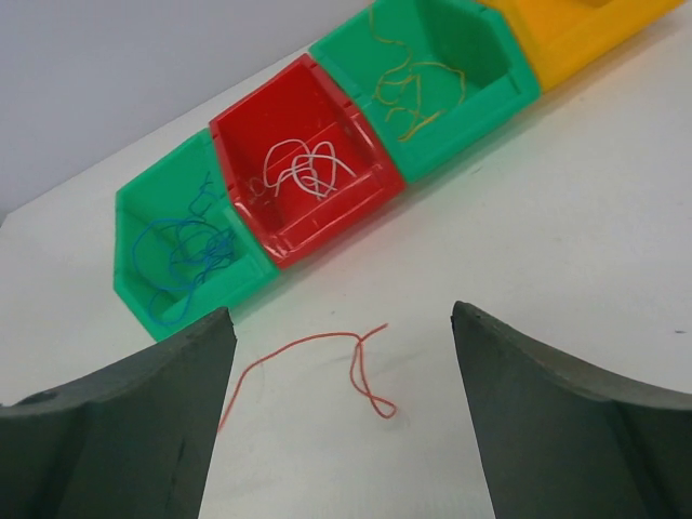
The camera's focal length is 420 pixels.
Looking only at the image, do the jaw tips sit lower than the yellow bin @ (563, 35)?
Yes.
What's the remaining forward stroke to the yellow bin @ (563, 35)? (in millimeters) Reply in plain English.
It's 244 millimetres.
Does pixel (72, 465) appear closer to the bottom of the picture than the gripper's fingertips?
Yes.
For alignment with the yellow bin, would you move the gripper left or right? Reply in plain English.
Looks like right.
